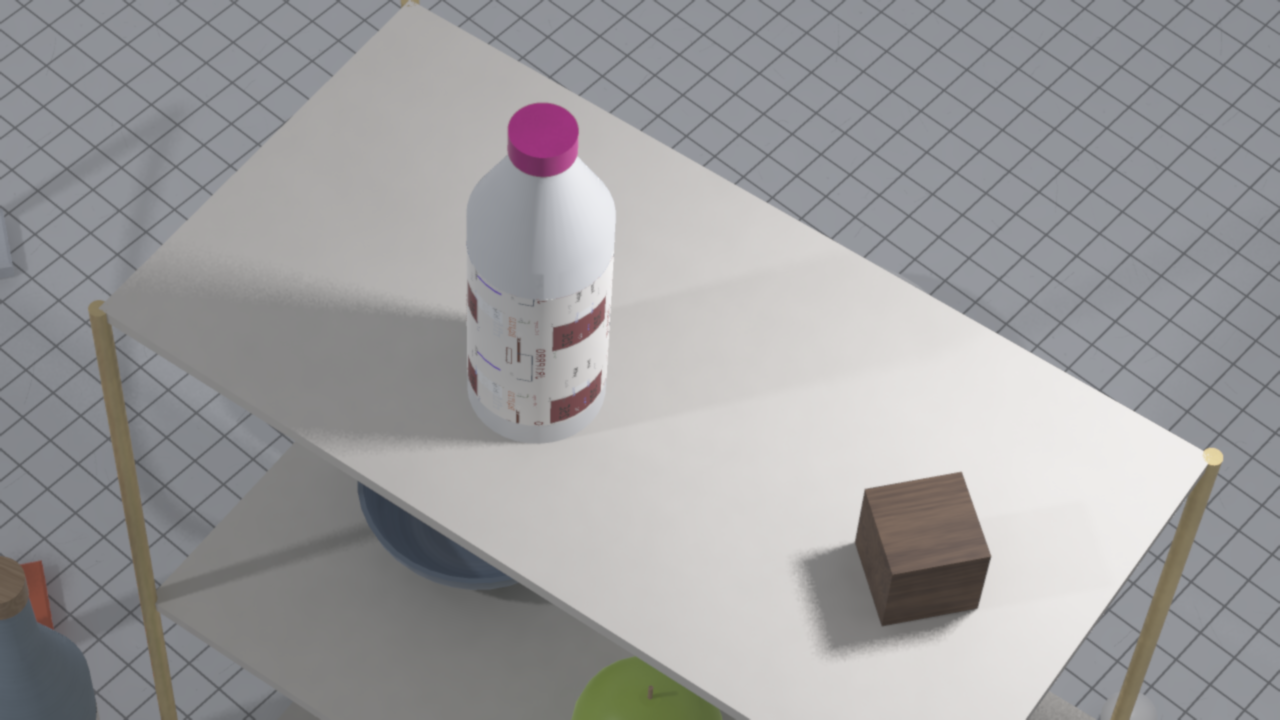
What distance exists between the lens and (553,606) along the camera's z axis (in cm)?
169.4

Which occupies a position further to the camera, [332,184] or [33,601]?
[33,601]

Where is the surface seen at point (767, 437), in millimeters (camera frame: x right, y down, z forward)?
(59, 36, 1439)

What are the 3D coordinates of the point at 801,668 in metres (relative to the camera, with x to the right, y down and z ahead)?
(0.071, 0.136, 1.369)

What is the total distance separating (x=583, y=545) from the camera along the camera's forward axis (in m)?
1.401

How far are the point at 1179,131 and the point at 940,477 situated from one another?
37.59 inches

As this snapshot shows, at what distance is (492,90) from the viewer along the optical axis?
61.10 inches

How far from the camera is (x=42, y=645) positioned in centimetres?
171.6

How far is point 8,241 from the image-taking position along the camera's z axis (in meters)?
2.163

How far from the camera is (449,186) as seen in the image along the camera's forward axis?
1516mm

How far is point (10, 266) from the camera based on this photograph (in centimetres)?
213.7

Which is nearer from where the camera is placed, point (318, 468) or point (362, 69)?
point (362, 69)

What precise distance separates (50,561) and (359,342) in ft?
2.062

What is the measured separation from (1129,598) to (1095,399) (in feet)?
1.982

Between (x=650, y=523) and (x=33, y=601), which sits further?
(x=33, y=601)

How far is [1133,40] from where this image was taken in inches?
91.20

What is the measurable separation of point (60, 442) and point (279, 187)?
61.6 centimetres
